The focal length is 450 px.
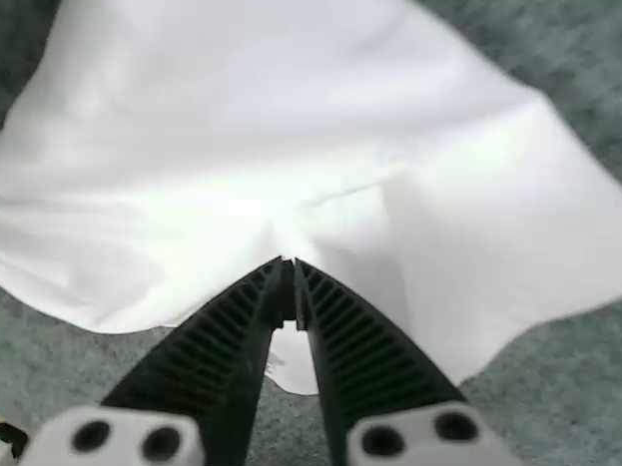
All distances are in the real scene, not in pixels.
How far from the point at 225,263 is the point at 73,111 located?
0.248ft

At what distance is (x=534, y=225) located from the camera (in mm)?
161

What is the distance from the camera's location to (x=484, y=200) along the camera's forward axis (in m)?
0.158

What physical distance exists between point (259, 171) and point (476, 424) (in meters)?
0.107

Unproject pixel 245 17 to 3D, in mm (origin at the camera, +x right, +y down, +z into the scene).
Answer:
(-20, -64, 134)

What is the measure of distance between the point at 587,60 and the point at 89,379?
0.244 m

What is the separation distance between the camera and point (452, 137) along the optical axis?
0.147 m

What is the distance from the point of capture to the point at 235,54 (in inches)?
5.50

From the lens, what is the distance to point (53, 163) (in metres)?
0.162

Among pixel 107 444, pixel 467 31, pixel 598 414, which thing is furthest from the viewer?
pixel 598 414

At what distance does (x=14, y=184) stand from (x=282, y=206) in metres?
0.100

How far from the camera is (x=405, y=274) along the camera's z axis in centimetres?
17.6

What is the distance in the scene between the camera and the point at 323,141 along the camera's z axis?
0.492ft

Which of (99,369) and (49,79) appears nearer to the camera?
(49,79)

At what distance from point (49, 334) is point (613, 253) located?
0.777 ft

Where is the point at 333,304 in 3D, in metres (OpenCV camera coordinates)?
(0.006, 0.018, 0.113)

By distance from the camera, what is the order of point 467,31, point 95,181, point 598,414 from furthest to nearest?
point 598,414 > point 95,181 > point 467,31

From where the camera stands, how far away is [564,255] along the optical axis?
0.165m

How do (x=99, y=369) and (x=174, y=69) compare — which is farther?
(x=99, y=369)

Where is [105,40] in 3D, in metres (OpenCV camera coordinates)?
(-0.064, -0.060, 0.141)

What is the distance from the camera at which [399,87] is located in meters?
0.140
